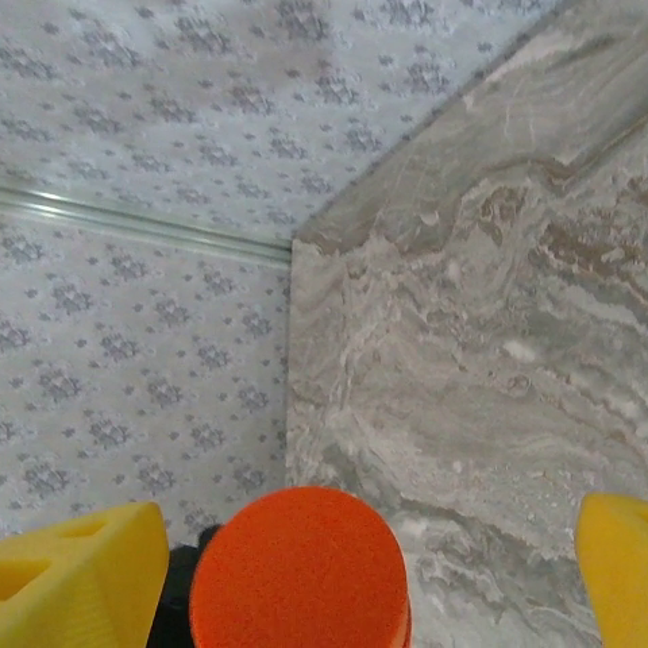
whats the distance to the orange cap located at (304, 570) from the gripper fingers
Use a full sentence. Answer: The Euclidean distance from the gripper fingertips to the orange cap located at (304, 570) is 4.2 cm.
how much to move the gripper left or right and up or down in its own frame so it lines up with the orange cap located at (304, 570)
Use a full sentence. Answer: The alignment correction needed for the orange cap located at (304, 570) in the gripper's frame is 1.5 cm left and 3.5 cm down.
